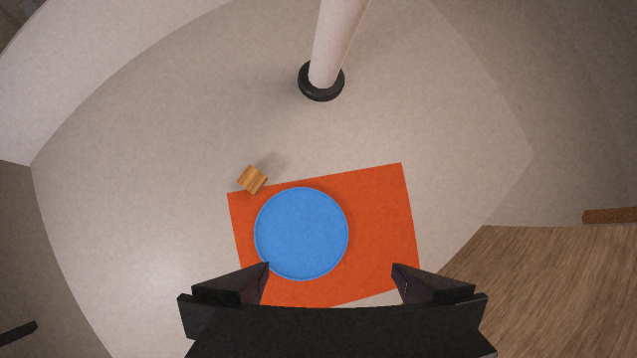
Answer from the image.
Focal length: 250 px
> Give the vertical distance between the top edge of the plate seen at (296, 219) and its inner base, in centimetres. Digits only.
0.9
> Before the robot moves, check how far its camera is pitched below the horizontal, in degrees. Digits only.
80
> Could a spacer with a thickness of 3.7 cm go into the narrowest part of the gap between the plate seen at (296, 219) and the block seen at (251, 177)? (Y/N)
N.
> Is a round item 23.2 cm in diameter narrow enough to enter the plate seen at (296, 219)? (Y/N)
N.
